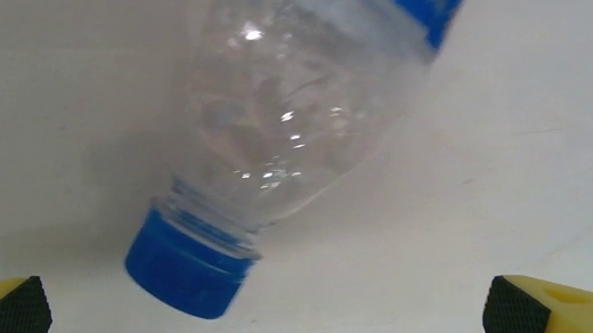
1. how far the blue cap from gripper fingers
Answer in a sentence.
Right now, the blue cap is 23 millimeters from the gripper tips.
